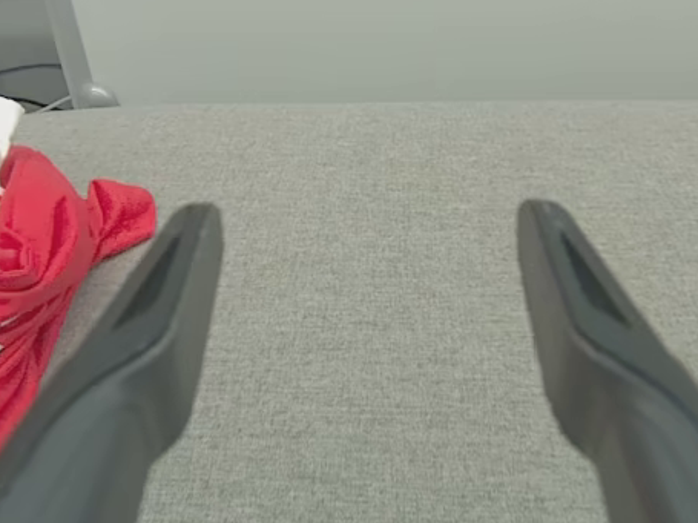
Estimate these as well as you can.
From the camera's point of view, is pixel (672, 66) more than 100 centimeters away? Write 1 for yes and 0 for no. 0
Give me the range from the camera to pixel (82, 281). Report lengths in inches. 12.9
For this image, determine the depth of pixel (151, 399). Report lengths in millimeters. 80
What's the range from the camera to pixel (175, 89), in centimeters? 72.9
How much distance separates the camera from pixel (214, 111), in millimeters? 465
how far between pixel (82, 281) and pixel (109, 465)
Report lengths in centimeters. 27.1
